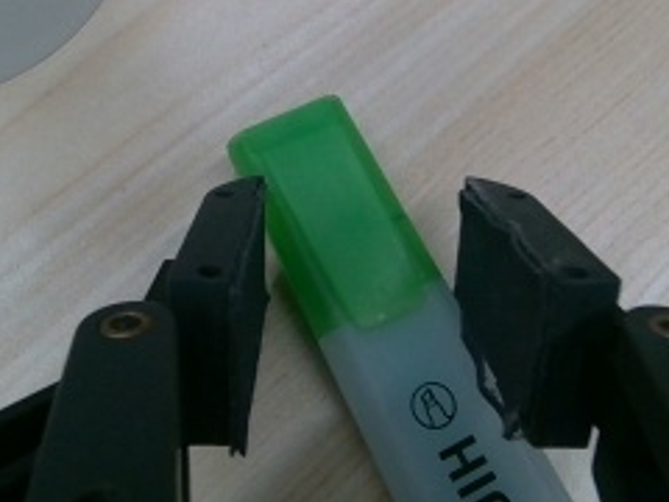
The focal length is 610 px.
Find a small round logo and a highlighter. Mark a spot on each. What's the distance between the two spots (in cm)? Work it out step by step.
Small round logo: pixel (433, 400), depth ≈ 9.5 cm
Highlighter: pixel (469, 481), depth ≈ 9.1 cm
Difference across the image ≈ 1.2 cm
Depth difference = 9.5 - 9.1 = 0.4 cm
Distance = sqrt(difference across the image^2 + depth difference^2) = sqrt(1.2^2 + 0.4^2) = 1.3 cm
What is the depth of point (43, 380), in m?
0.11
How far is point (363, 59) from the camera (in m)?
0.13
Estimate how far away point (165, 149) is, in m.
0.12
